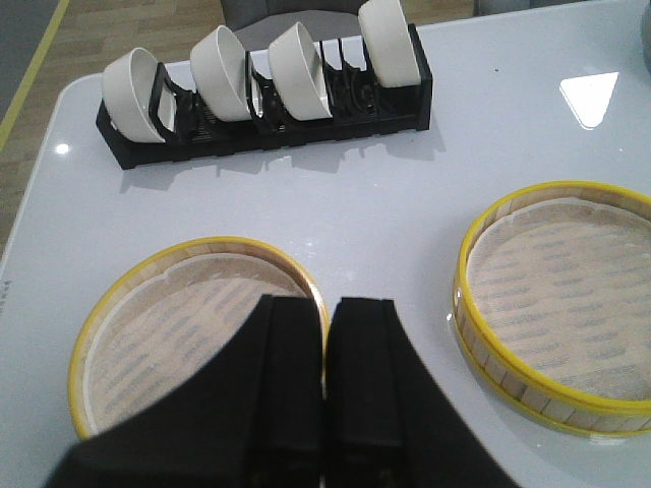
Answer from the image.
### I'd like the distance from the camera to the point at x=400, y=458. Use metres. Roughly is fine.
0.07 metres

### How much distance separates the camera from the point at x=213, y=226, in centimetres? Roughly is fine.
58 centimetres

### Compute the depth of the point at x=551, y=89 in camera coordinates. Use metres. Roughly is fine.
0.67 metres

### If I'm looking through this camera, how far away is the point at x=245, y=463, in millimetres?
64 millimetres

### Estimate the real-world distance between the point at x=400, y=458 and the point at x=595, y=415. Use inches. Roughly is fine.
14 inches

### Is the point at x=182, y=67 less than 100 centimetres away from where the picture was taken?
yes

